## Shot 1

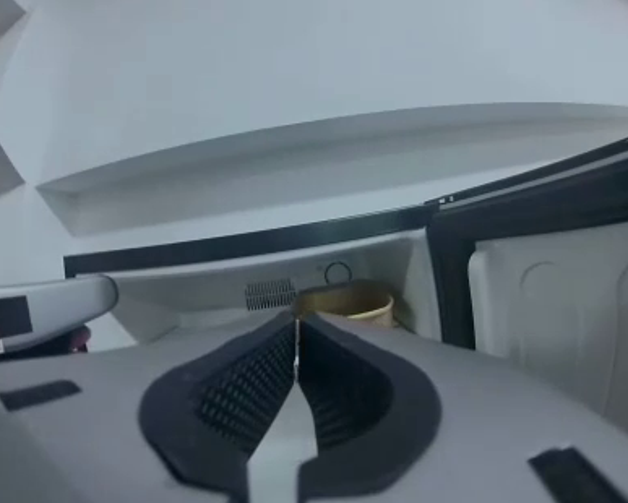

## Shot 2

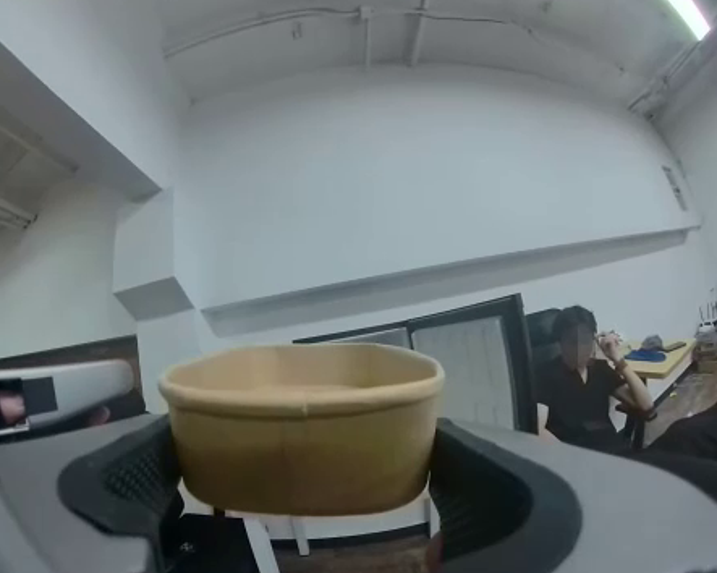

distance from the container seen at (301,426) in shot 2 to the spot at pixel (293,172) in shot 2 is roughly 144 cm
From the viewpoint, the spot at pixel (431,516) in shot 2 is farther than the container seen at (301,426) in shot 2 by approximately 96 cm.
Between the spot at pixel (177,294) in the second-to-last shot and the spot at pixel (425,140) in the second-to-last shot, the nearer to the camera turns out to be the spot at pixel (177,294) in the second-to-last shot.
